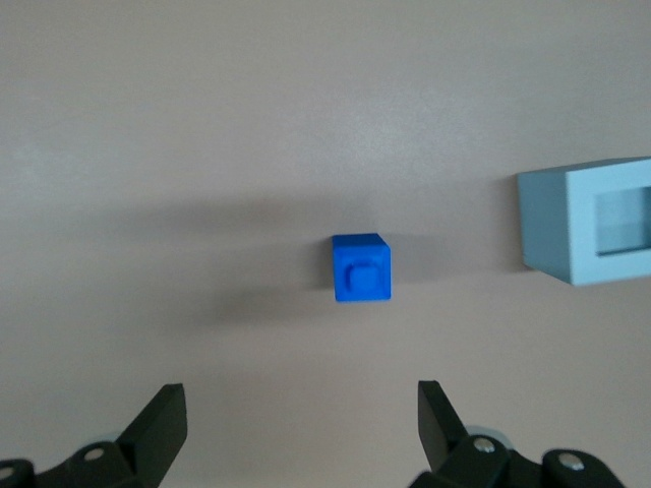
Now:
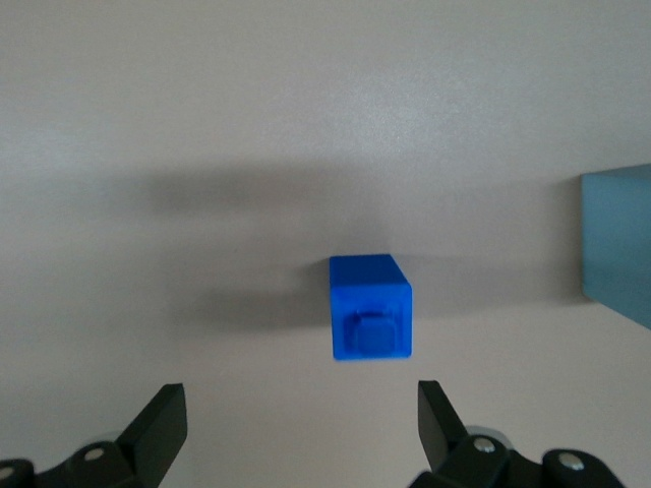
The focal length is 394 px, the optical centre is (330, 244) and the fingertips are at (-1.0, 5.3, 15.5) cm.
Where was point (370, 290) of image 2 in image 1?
[361, 250]
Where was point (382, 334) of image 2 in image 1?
[370, 279]
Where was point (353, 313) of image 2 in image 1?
[349, 265]
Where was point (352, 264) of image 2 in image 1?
[349, 237]
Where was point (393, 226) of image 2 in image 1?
[379, 212]
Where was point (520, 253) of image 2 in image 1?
[475, 232]
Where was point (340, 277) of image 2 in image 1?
[339, 242]
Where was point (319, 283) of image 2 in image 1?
[324, 255]
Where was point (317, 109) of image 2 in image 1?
[324, 126]
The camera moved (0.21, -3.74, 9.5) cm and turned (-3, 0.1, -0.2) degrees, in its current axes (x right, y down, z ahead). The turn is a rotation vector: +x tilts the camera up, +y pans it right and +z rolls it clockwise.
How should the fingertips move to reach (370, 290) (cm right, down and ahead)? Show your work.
Same point in image 1: (361, 250)
Lens distortion: small
Corrected for the turn = (361, 250) rotated by (3, -0.1, 0.2) degrees = (360, 229)
Shift in y = 229 - 290 = -61 px
Pixels from centre = 229 - 244 = -15 px
Depth = (focal length * move down - pixels from centre * move ahead) / shift = (394 * (-3.74) - (-15) * 9.5) / (-61) = (-1473.56 - (-142.5)) / (-61) = -1331.06 / (-61) = 21.8 cm
Right of the camera = (x - centre x) * depth / focal length = (370 - 330) * 21.8 / 394 = 2.2 cm
Down from the camera = (y - centre y) * depth / focal length = (290 - 244) * 21.8 / 394 = 2.5 cm
From the fingertips = (right, down, depth) - fingertips = (2.2, 2.5, 21.8) - (-1.0, 5.3, 15.5) = (3.2, -2.8, 6.3) cm
Would the fingertips close on that exact spot? no
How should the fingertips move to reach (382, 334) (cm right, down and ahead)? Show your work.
Same point in image 1: (370, 279)
Lens distortion: small
Corrected for the turn = (370, 279) rotated by (3, -0.1, 0.2) degrees = (369, 258)
Shift in y = 258 - 334 = -76 px
Pixels from centre = 258 - 244 = 14 px
Depth = (focal length * move down - pixels from centre * move ahead) / shift = (394 * (-3.74) - 14 * 9.5) / (-76) = (-1473.56 - 133) / (-76) = -1606.56 / (-76) = 21.1 cm
Right of the camera = (x - centre x) * depth / focal length = (382 - 330) * 21.1 / 394 = 2.8 cm
Down from the camera = (y - centre y) * depth / focal length = (334 - 244) * 21.1 / 394 = 4.8 cm
From the fingertips = (right, down, depth) - fingertips = (2.8, 4.8, 21.1) - (-1.0, 5.3, 15.5) = (3.8, -0.5, 5.6) cm
Would the fingertips close on that exact spot? no
